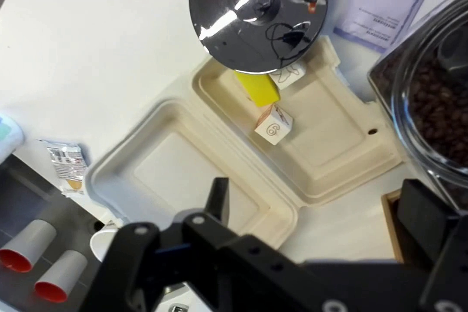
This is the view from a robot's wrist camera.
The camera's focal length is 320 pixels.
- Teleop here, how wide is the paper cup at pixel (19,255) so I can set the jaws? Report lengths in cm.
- 8.2 cm
